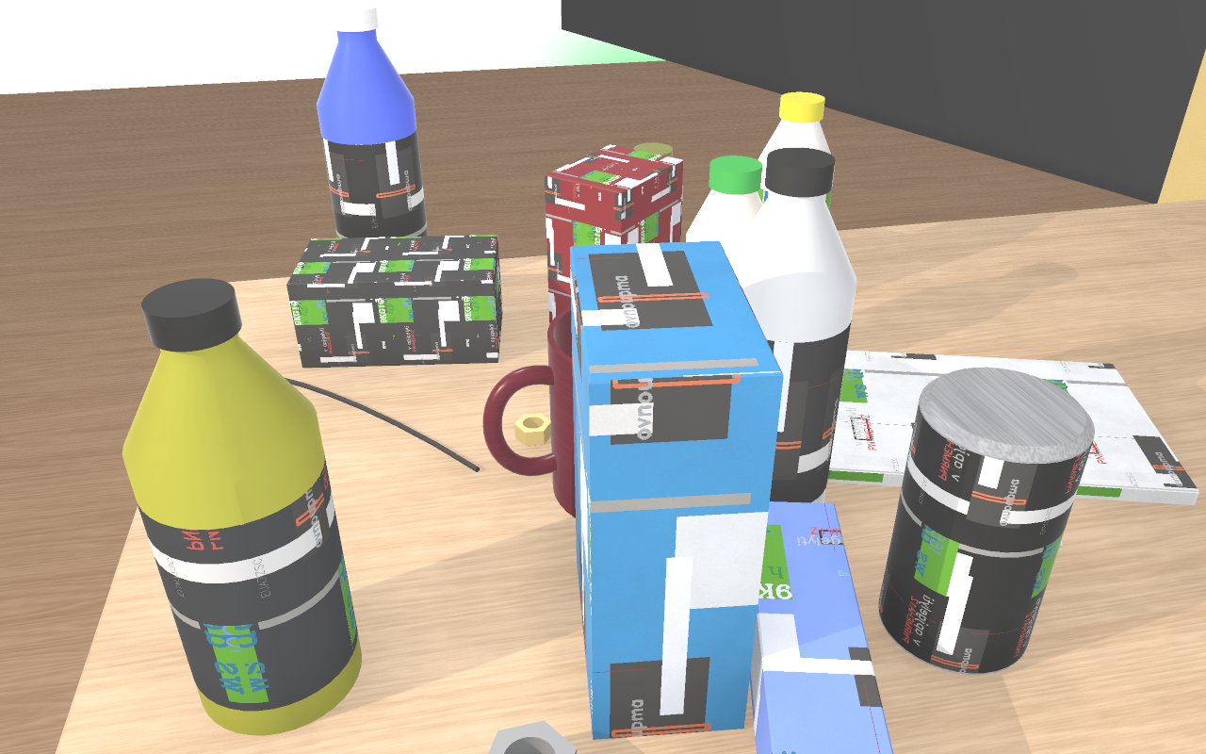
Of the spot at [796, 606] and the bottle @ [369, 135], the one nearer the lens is the spot at [796, 606].
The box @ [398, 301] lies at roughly 623 millimetres from the camera.
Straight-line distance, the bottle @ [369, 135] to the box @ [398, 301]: 124 millimetres.
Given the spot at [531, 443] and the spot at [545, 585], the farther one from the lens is the spot at [531, 443].
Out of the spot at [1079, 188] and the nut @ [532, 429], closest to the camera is the nut @ [532, 429].
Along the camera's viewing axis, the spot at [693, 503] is 331 millimetres out.
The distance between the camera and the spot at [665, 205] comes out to 659 millimetres.
